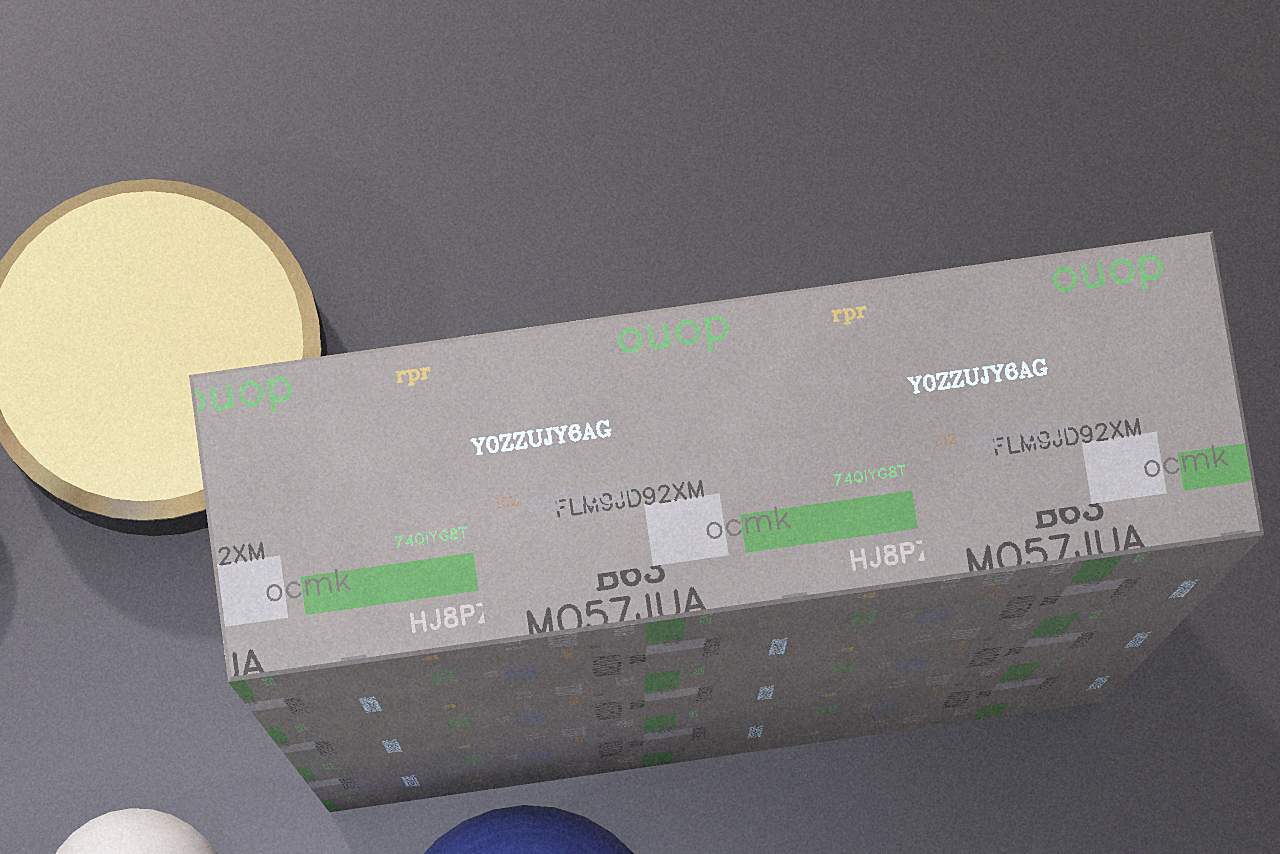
the depth at the box located at 725,520? Report lengths in cm. No need to be exact. Answer: 82 cm.
Estimate the camera's range to the can located at 135,342. Report lengths in cm. No need to be exact. Answer: 108 cm.
point 578,315 vs point 495,410, which is further away Answer: Point 578,315.
Please report the distance between the lens and point 879,733. Report lengths in cm. No need to be exact. Answer: 110 cm.
Report the depth value at point 21,282. Report lengths in cm. No need to be exact. Answer: 108 cm.
